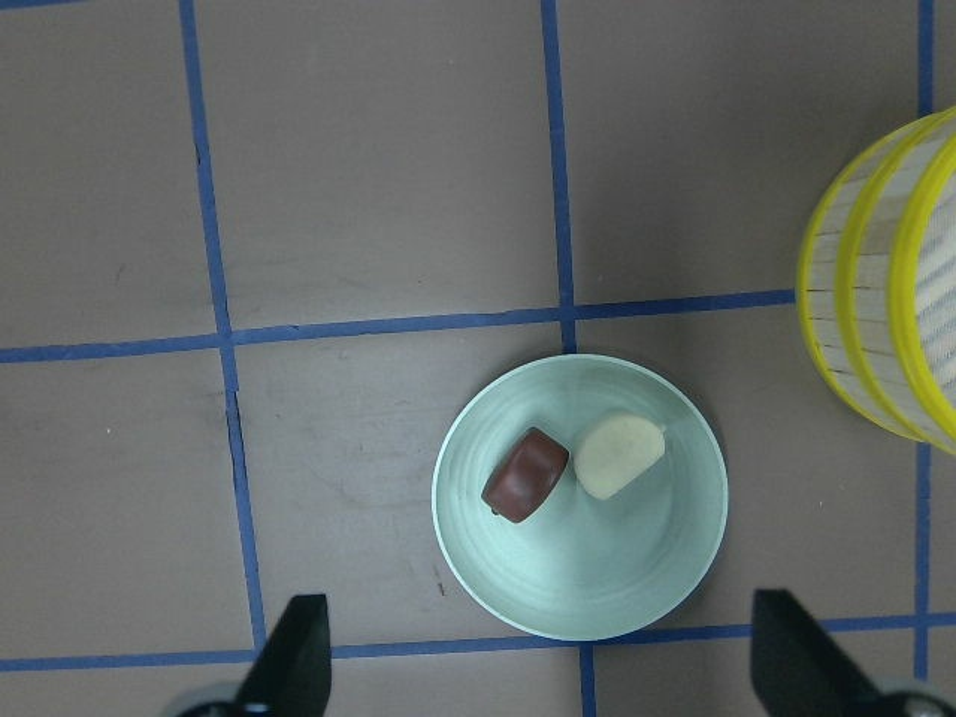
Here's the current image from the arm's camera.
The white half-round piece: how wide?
1.7 inches
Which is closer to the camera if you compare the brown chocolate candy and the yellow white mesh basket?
The yellow white mesh basket
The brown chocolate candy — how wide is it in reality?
1.4 inches
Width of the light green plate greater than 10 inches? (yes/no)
No
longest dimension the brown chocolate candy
2.3 inches
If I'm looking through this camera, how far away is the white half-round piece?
17.4 inches
